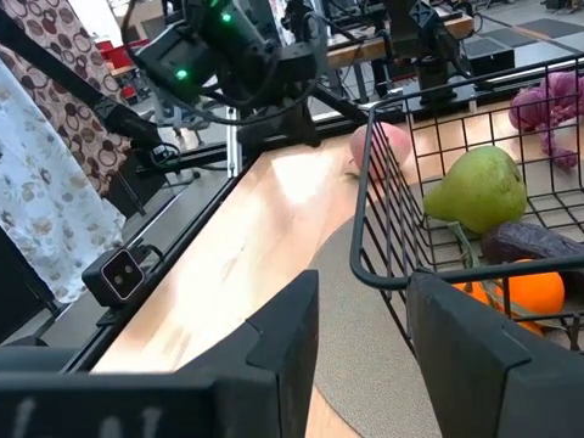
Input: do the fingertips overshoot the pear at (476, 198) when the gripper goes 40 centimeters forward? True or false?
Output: True
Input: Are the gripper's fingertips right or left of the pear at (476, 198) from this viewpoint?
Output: Left
